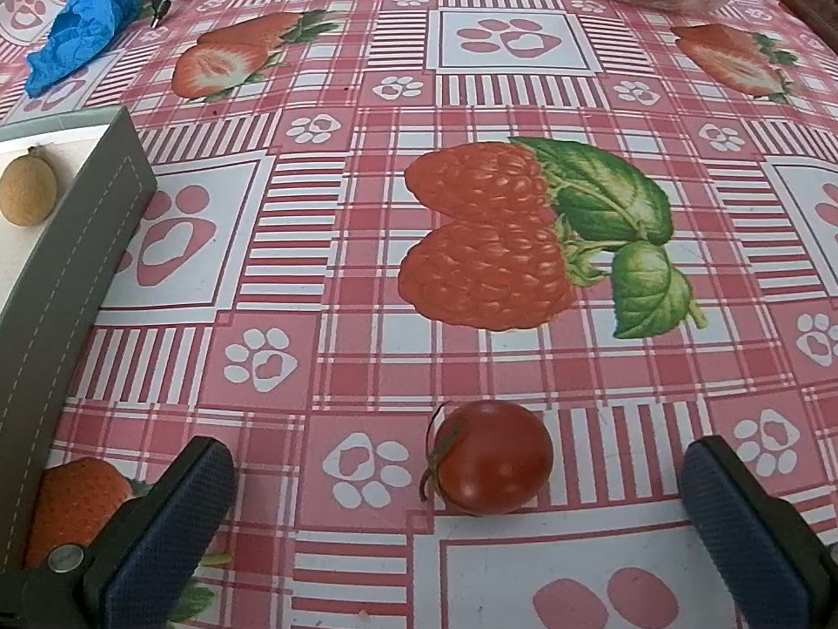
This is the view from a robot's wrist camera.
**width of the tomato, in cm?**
2.5

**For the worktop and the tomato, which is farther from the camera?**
worktop

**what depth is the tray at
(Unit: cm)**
11.5

